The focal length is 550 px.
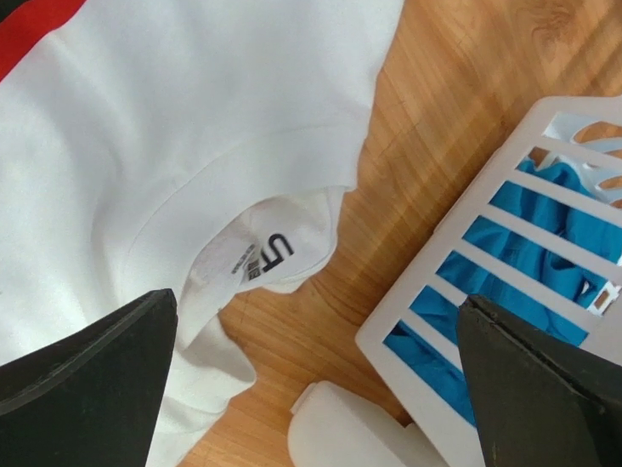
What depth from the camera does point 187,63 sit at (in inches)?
7.69

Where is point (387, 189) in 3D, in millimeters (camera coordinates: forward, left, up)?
(269, -38, 22)

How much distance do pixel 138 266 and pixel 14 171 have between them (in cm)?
5.6

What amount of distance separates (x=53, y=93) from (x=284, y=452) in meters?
0.218

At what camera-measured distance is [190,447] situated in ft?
0.867

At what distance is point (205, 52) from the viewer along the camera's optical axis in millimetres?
197

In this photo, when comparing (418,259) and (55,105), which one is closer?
(55,105)

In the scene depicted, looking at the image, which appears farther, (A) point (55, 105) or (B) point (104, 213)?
(B) point (104, 213)

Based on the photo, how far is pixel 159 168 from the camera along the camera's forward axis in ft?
0.678

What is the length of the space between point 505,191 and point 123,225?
16.6 centimetres

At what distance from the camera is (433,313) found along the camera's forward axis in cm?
24.9

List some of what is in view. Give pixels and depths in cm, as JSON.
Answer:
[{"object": "neck label", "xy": [259, 259], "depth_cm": 22.2}]

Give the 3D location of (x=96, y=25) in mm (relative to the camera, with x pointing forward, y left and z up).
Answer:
(179, 70, 68)

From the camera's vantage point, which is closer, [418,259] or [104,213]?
[104,213]

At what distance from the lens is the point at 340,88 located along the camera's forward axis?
0.732 ft

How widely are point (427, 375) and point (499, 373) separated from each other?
125 mm

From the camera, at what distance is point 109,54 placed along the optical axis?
0.602 ft

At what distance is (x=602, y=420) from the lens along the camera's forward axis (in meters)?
0.072
